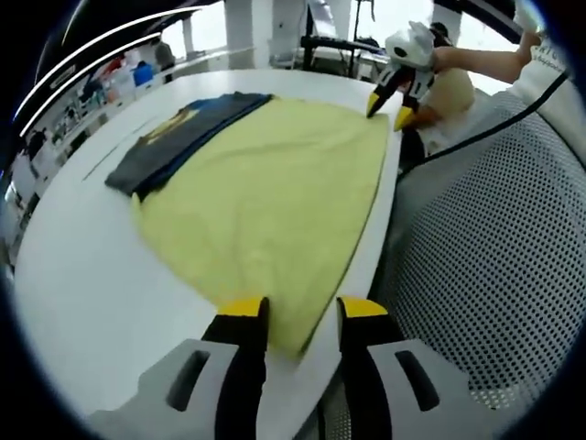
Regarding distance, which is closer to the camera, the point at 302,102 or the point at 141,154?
the point at 141,154

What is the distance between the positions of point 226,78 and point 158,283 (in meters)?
0.701

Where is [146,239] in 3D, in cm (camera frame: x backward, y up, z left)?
(-14.8, -2.3, 15.4)

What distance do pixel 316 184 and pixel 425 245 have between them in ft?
0.384

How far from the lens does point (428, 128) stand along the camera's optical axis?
693 mm

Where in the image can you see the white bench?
(82,266)

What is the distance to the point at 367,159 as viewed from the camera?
220 millimetres

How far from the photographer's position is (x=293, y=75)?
1.670 feet

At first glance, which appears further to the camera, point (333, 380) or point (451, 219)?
point (451, 219)

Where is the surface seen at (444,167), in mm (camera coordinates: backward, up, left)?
(-144, 47, -136)

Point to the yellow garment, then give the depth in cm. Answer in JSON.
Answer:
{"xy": [265, 183], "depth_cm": 19.1}

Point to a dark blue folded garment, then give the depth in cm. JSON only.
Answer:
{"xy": [179, 137], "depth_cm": 25.5}

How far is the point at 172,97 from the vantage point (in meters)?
0.460

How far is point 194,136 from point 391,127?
32.9 centimetres

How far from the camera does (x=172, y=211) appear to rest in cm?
16.8

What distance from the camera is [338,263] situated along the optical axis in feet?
0.462

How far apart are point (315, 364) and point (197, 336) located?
8.3cm

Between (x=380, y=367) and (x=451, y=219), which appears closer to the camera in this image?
(x=380, y=367)

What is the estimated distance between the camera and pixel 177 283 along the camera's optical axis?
0.415 ft

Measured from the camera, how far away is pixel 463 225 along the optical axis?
0.345 ft
